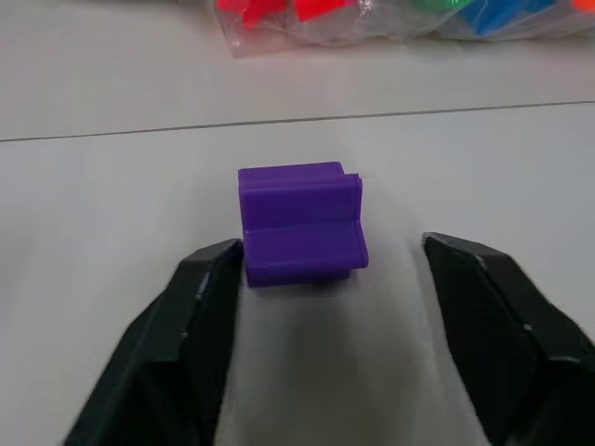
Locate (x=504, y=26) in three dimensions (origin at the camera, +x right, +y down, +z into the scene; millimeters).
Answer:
(100, -94, 173)

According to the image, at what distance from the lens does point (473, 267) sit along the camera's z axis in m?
0.074

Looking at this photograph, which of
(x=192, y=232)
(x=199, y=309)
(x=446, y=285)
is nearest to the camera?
(x=199, y=309)

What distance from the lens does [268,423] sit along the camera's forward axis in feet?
0.268

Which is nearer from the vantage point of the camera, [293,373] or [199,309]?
[199,309]

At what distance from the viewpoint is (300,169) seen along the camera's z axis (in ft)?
0.329

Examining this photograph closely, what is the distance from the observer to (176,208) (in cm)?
11.6

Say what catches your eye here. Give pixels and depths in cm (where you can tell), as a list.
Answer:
- purple block [300, 224]: 9.6 cm
- bead bag [390, 18]

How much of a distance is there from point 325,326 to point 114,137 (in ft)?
0.336

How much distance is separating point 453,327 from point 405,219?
1.64 inches

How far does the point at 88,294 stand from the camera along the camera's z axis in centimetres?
9.9

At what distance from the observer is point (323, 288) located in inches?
4.12

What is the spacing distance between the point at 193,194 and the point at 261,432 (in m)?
0.073

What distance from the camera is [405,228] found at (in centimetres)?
11.5

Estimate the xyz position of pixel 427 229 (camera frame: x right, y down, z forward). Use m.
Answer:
(0.041, 0.003, 0.114)

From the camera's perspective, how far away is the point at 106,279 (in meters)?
0.102

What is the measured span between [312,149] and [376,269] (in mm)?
52

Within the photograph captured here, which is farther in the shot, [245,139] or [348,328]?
[245,139]
